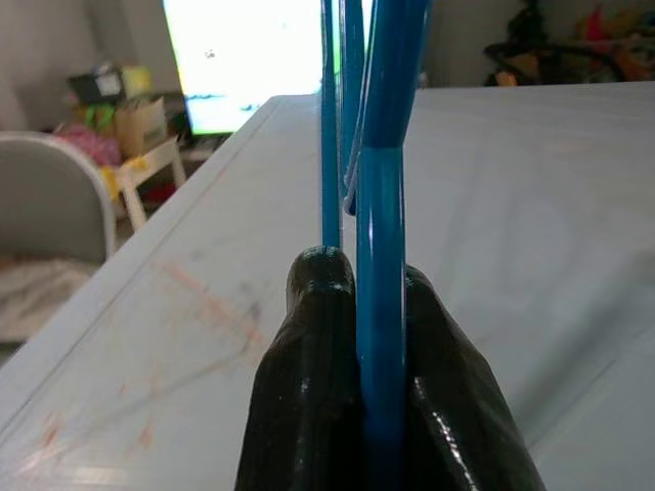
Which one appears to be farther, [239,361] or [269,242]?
[269,242]

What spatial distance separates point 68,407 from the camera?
20.8cm

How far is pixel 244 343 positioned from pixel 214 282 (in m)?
0.071

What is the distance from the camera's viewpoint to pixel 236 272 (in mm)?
306

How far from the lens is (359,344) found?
2.45 inches

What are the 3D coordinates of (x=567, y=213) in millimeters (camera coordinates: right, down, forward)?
(195, -26, 344)

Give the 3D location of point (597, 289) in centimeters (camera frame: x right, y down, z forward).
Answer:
(16.4, 2.8, 25.8)

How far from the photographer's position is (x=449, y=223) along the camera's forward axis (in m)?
0.349

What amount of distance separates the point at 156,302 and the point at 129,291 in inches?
1.15

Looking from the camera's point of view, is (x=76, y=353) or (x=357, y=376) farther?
(x=76, y=353)

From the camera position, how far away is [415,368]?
6.1cm

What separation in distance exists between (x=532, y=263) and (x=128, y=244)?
32.3 centimetres

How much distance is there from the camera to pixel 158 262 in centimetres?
32.9

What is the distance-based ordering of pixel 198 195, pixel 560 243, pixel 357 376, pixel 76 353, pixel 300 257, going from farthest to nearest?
pixel 198 195 → pixel 560 243 → pixel 76 353 → pixel 300 257 → pixel 357 376

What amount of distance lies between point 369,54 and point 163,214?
38.8cm

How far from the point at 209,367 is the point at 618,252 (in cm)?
28.3

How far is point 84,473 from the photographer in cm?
17.5

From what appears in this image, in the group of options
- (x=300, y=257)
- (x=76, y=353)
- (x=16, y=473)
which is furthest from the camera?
(x=76, y=353)

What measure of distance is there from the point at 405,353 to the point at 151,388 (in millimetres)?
196

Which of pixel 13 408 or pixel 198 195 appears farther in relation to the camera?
pixel 198 195

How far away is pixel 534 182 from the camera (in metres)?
0.407

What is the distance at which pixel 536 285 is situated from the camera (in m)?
0.265

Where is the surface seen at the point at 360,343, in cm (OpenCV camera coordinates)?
(0.4, 1.5, 6.2)
